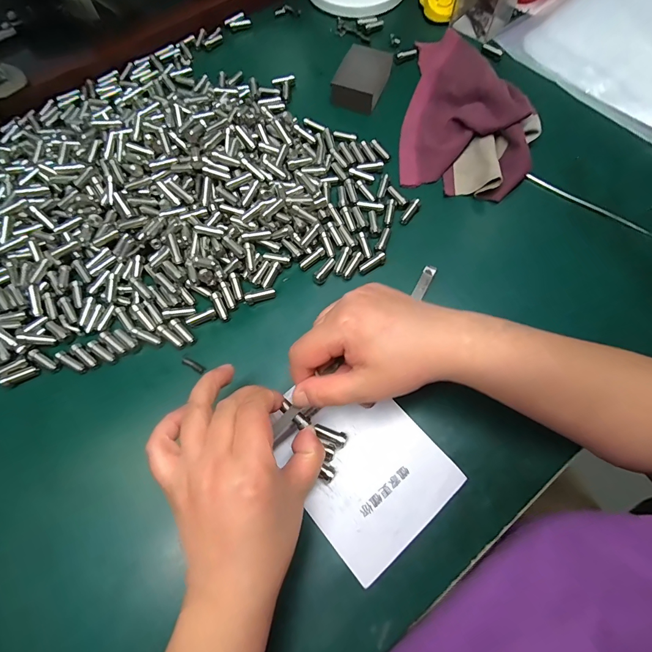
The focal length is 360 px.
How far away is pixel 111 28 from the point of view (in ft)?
1.60

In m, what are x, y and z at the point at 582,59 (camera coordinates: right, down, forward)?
(0.298, -0.310, 0.419)

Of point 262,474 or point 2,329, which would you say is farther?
point 2,329

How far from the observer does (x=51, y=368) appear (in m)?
0.31

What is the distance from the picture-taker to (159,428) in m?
0.22

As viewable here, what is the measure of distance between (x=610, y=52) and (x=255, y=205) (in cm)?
44.0

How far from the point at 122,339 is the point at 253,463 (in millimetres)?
192

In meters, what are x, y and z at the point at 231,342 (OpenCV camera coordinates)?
(-0.086, 0.015, 0.330)

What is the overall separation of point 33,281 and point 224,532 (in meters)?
0.30

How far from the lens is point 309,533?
261 mm

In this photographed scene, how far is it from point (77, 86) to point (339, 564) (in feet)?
1.90

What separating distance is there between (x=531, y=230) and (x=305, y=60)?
13.52 inches

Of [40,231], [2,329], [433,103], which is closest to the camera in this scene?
[2,329]

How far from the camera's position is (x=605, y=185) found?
1.246 ft

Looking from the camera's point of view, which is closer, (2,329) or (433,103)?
(2,329)

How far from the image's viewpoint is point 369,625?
0.24 metres

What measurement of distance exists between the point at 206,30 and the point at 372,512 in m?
0.58

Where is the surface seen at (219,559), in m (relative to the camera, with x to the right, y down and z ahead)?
(-0.056, 0.122, 0.189)

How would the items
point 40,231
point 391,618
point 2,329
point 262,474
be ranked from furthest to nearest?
point 40,231 → point 2,329 → point 391,618 → point 262,474

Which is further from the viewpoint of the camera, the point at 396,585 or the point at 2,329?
the point at 2,329

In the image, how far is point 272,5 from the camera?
1.588ft

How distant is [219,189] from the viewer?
354 mm

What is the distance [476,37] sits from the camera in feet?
1.52
